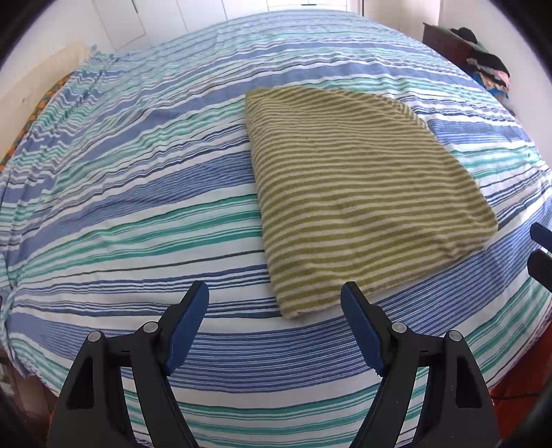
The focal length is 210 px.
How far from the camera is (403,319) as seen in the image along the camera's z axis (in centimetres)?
13.3

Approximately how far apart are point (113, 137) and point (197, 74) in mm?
260

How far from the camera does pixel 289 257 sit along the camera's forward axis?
6.03 inches

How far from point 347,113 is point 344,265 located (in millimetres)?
183

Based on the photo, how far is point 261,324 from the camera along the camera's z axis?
14.9 cm

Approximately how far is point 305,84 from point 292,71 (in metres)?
0.073

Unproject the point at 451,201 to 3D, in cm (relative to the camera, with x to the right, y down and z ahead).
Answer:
(16.7, -2.4, 14.8)

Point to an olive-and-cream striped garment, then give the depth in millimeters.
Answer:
(359, 206), 156 millimeters

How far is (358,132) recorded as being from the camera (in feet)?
0.655

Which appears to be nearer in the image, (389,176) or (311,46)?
(389,176)

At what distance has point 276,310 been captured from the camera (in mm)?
152

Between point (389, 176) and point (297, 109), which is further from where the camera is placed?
point (297, 109)

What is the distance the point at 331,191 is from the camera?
0.165 metres

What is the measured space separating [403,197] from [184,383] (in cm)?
24.8

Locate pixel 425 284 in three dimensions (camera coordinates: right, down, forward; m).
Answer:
(0.126, 0.048, 0.140)

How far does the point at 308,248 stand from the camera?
5.91 inches

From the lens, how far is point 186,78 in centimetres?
41.7

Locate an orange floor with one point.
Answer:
(510,389)

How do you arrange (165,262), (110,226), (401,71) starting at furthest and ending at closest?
(401,71) → (110,226) → (165,262)
